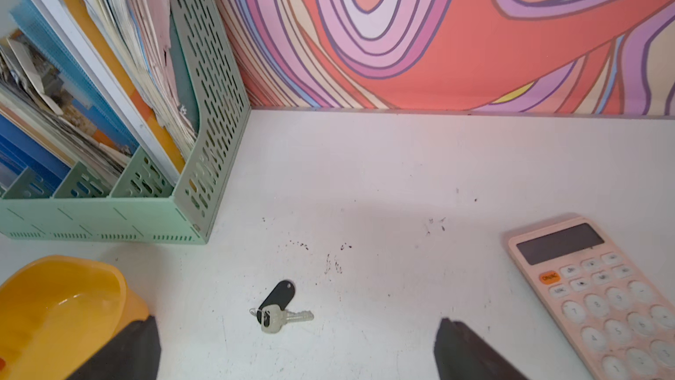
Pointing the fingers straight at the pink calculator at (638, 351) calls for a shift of 0.26 metres to the right and 0.13 metres down.
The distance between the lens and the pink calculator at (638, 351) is 0.23 metres.
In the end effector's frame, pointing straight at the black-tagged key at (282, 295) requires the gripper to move down.
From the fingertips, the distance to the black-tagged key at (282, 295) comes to 0.24 metres.
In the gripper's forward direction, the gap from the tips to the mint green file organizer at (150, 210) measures 0.22 metres.
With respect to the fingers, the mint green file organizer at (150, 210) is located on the left.
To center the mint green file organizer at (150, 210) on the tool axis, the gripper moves 0.17 metres to the left and 0.10 metres down.
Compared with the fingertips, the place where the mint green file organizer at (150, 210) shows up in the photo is higher.
